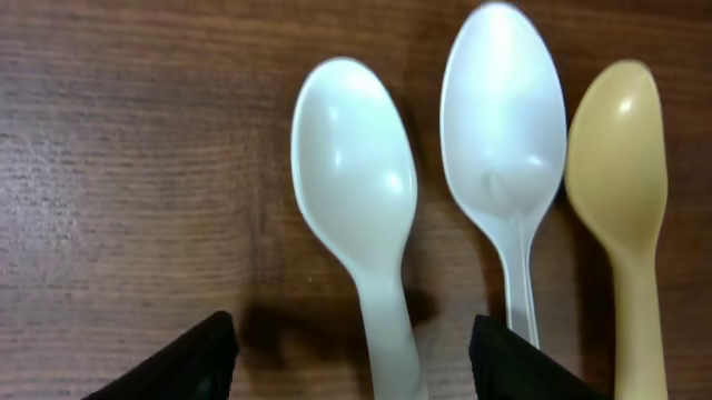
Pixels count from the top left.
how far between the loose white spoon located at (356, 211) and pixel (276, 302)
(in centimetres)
Best guess: 3.6 cm.

